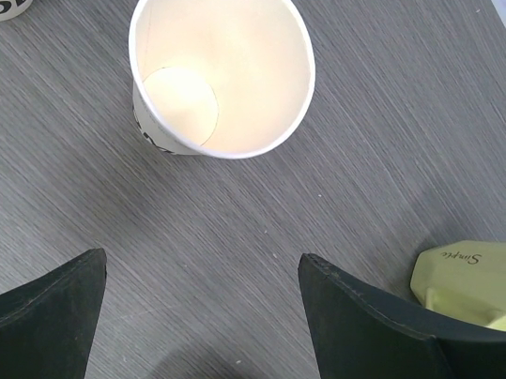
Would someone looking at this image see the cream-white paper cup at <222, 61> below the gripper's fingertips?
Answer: No.
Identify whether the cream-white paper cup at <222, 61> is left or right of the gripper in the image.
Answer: Right.
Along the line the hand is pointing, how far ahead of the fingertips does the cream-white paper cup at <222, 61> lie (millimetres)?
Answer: 145 millimetres.
